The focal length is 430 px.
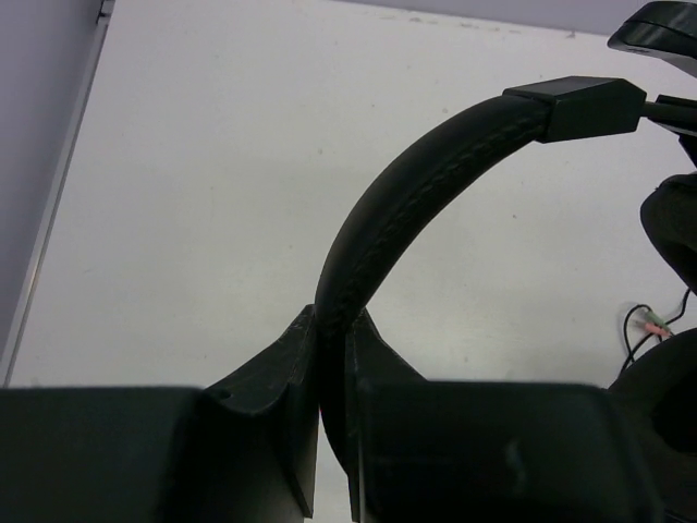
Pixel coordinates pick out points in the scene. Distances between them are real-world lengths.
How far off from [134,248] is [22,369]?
0.568 ft

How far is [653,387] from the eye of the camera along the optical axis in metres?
0.17

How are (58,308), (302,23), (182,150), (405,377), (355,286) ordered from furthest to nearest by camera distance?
(302,23)
(182,150)
(58,308)
(355,286)
(405,377)

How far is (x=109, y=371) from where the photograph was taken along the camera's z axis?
1.520 ft

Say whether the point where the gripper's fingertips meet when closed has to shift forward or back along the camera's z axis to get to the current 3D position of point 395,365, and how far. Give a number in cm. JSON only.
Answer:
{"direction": "back", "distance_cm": 5.9}

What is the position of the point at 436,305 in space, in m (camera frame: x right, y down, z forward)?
(0.101, 0.046, 0.506)

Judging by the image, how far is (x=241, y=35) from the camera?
57.6 centimetres

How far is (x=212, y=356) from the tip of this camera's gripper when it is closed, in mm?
368

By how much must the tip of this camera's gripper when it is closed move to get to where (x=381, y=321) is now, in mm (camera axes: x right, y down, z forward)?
(41, 48, 348)

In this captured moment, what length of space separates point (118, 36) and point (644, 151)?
0.73 meters

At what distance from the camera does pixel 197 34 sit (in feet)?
1.88

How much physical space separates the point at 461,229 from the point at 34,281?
0.51m

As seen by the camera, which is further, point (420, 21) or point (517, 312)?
point (420, 21)

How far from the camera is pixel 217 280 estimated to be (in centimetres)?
49.5

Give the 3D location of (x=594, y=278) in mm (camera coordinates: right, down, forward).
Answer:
(304, 14, 529)

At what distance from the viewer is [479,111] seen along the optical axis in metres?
0.11

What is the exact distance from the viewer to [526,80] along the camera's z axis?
0.59 metres

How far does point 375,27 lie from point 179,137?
1.019 feet

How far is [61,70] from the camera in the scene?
0.54 meters

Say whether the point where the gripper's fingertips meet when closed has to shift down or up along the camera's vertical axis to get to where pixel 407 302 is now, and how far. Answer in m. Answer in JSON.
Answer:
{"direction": "down", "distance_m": 0.025}

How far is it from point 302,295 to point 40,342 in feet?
0.96

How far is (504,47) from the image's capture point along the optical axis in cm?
60.1

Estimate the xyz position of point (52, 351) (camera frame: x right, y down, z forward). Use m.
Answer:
(-0.329, 0.093, 0.464)

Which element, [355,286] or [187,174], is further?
[187,174]

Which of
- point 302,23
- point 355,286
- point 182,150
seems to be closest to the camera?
point 355,286

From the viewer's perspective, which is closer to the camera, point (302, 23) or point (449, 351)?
point (449, 351)

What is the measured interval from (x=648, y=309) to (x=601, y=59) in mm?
364
